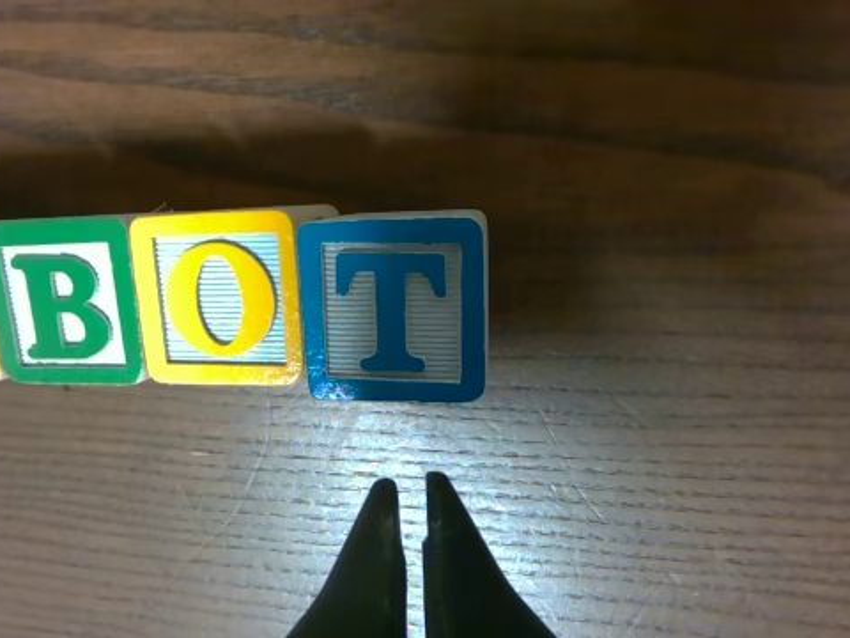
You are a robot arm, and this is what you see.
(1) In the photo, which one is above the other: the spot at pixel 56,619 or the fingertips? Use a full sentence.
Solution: In the photo, the fingertips are above the spot at pixel 56,619.
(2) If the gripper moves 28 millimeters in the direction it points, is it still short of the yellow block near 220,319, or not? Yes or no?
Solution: no
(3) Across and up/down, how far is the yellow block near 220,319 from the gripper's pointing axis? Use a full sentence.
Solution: In the gripper frame, pointing the fingers straight at the yellow block near 220,319 calls for a shift of 3.0 centimeters left and 3.0 centimeters up.
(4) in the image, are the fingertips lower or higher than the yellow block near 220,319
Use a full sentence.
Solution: In the image, the fingertips appear lower than the yellow block near 220,319.
